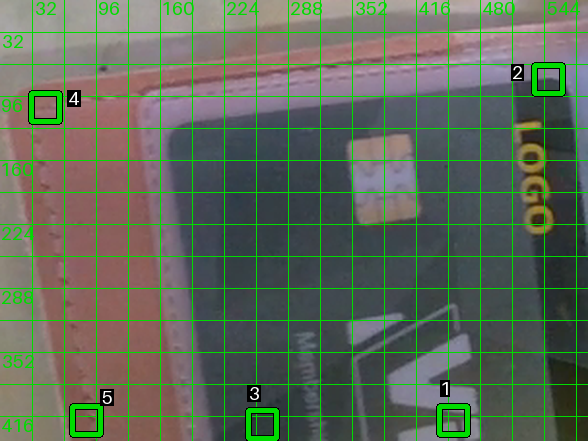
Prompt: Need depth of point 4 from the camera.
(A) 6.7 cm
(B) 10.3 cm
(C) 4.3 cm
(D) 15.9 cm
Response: B

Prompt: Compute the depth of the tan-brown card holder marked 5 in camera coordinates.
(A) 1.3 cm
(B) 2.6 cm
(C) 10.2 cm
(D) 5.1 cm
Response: C

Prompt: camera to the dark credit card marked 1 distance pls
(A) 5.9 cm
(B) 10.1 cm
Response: B

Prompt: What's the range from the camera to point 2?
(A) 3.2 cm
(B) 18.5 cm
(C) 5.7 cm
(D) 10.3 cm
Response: D

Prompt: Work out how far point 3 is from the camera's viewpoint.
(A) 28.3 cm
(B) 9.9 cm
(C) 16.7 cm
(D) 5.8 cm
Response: B

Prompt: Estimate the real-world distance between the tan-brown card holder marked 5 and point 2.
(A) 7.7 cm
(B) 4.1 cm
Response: A

